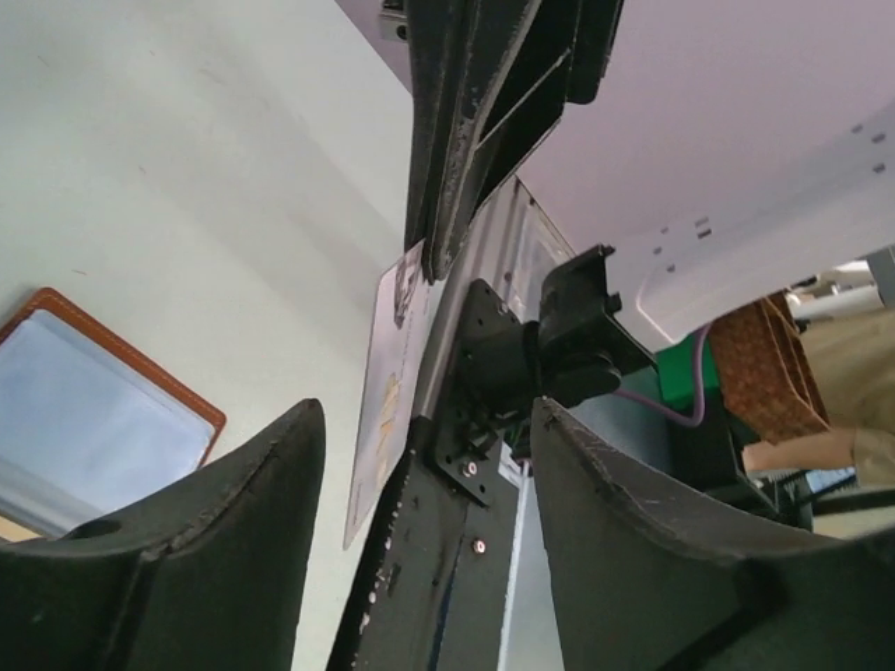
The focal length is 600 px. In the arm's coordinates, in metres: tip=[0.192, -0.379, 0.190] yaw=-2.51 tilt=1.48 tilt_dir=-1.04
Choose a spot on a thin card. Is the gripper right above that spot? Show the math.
Thin card: pixel (402, 315)
Where the gripper would land: (378, 428)
Gap right in the picture ≈ -0.008 m, ignoring height (the point only appears right of the landing spot because of the viewpoint)
Gap up in the picture ≈ 0.025 m
Picture right, in the arm's axes = (cos(yaw), sin(yaw)) = (cos(-2.51), sin(-2.51)) = (-0.807, -0.590)
Picture up, in the arm's axes = (-sin(yaw), cos(yaw)) = (0.590, -0.807)
Move = gap right * picture right + gap up * picture up = -0.008 * (-0.807, -0.590) + 0.025 * (0.590, -0.807) = (0.021, -0.015) m
Goal = tip + move = (0.192, -0.379) + (0.021, -0.015) = (0.213, -0.394) m
Distance to move = sqrt(0.021^2 + (-0.015)^2) = 0.026 m
Lined up (within 0.02 m)? 0.026 >= 0.02, so no
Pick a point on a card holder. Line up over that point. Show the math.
Card holder: pixel (60, 427)
Where the gripper would land: (378, 428)
Gap right in the picture ≈ -0.035 m
Gap up in the picture ≈ 0.033 m
Picture right, in the arm's axes = (cos(yaw), sin(yaw)) = (cos(-2.51), sin(-2.51)) = (-0.807, -0.590)
Picture up, in the arm's axes = (-sin(yaw), cos(yaw)) = (0.590, -0.807)
Move = gap right * picture right + gap up * picture up = -0.035 * (-0.807, -0.590) + 0.033 * (0.590, -0.807) = (0.048, -0.006) m
Goal = tip + move = (0.192, -0.379) + (0.048, -0.006) = (0.240, -0.385) m
Distance to move = sqrt(0.048^2 + (-0.006)^2) = 0.048 m
Already lined up (within 0.02 m)? 0.048 >= 0.02, so no
